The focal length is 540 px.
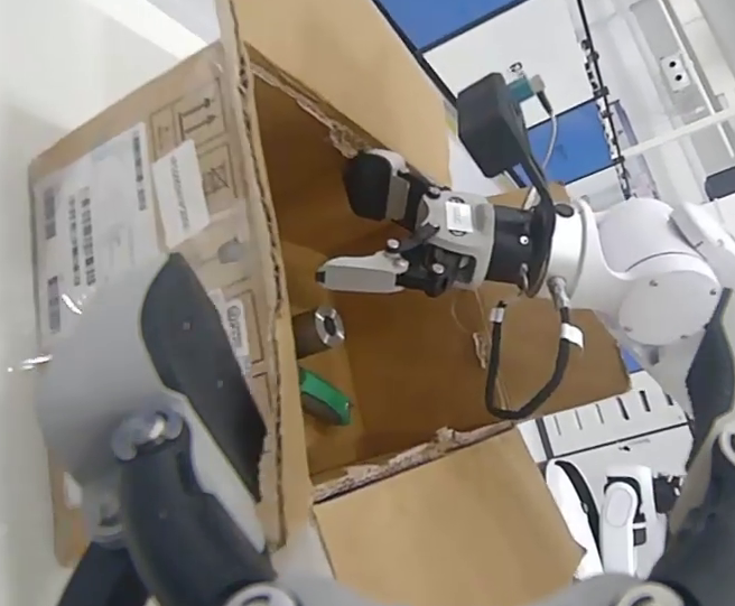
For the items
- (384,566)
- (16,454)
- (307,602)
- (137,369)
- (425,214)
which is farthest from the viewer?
(425,214)

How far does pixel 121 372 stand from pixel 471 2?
3.229 meters

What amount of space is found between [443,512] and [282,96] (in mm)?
263

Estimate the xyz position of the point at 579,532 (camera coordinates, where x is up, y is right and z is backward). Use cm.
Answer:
(-91.5, 83.2, -205.4)

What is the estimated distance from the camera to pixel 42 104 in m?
0.373

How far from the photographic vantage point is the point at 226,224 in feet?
0.852

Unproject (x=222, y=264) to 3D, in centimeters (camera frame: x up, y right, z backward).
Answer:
(1.8, -6.6, -25.9)

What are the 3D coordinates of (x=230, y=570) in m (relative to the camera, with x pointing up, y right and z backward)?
(-0.035, -0.018, -0.074)

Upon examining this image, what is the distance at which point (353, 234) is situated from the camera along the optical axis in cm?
51.6

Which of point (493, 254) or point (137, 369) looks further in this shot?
point (493, 254)

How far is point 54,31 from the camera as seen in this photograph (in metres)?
0.397

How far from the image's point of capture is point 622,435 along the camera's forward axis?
2950 mm

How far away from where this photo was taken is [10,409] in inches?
12.11

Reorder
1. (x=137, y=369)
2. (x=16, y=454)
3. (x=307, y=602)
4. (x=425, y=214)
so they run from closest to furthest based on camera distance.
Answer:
(x=307, y=602) → (x=137, y=369) → (x=16, y=454) → (x=425, y=214)

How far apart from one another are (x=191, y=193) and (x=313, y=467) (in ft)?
0.899

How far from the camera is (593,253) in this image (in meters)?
0.341

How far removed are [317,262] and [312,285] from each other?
0.025 meters

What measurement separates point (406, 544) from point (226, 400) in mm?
200

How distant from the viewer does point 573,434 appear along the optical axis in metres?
3.108

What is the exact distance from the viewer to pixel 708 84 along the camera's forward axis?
210.42 inches

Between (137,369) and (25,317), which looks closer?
(137,369)

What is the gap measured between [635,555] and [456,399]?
2131mm

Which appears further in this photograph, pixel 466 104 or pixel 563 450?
pixel 563 450
